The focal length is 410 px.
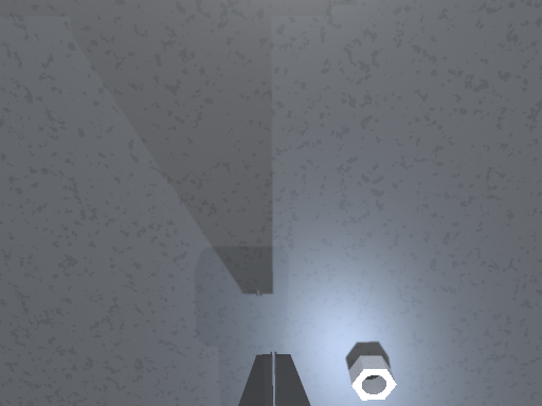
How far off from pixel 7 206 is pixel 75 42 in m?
0.068

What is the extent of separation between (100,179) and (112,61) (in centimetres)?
4.2

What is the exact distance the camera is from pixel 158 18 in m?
0.132

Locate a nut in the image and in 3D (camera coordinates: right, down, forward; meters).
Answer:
(376, 384), at (0.046, 0.079, 0.177)

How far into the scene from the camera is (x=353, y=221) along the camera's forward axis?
0.155 m

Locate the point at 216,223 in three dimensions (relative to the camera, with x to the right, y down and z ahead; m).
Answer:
(-0.021, 0.008, 0.156)

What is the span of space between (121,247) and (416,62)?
12.7cm

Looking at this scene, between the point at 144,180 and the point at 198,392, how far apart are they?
0.101m

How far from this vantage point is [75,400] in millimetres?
186

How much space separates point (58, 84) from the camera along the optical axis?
0.139 metres

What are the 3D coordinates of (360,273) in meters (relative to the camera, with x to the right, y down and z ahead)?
(0.036, 0.028, 0.162)

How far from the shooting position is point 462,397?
0.183 meters

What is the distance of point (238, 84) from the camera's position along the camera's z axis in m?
0.139

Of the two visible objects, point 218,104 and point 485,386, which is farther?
point 485,386

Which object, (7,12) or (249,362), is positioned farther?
(249,362)

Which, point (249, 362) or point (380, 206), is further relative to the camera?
point (249, 362)

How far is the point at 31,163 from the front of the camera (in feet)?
0.488

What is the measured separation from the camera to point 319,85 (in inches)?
5.45
